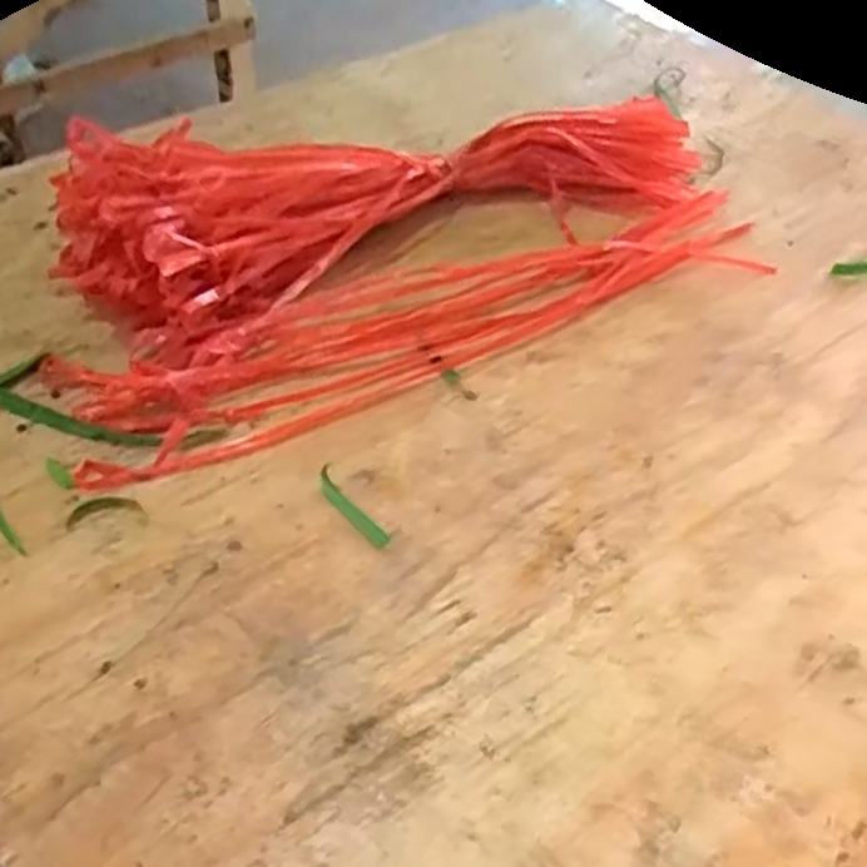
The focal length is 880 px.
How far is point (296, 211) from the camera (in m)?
0.416
